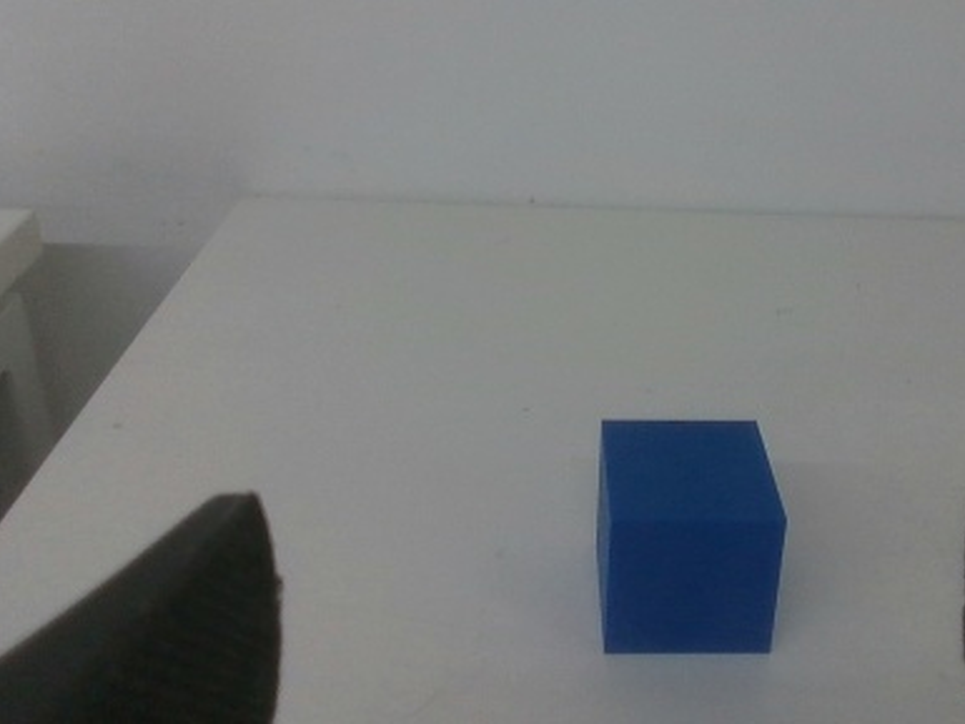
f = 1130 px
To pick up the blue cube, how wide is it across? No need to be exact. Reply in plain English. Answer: The physical width of the blue cube comes out to 5cm.
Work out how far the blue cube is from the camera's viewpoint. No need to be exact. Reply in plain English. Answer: The photo places the blue cube at a depth of 32cm.
